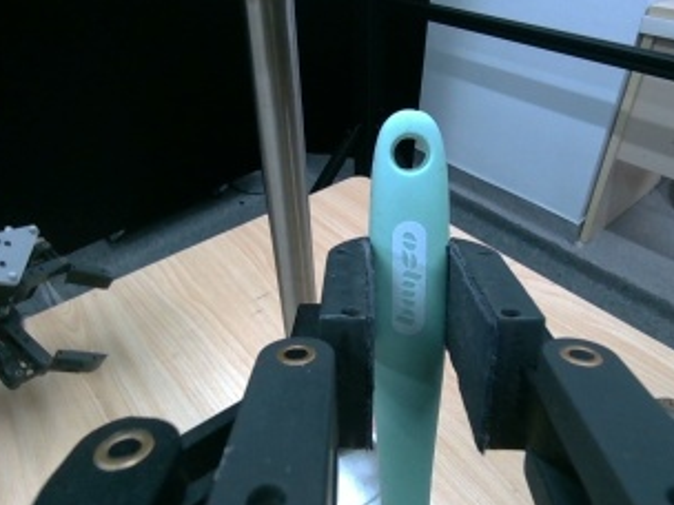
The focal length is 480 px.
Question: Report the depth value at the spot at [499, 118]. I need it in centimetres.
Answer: 163.4

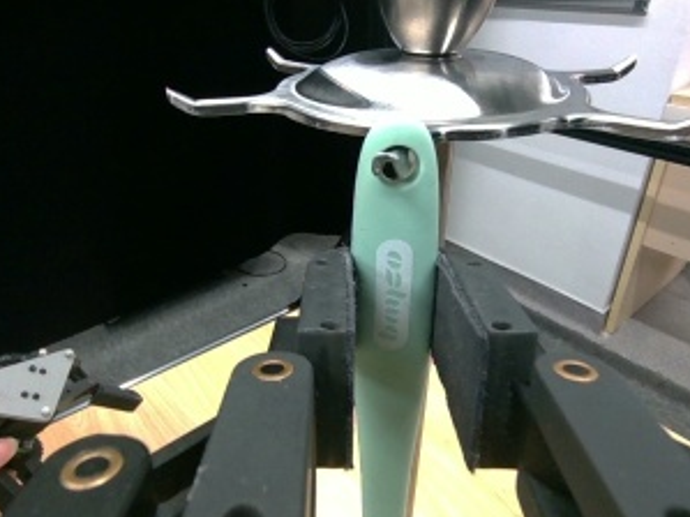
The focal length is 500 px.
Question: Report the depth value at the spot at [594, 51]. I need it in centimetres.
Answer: 131.9

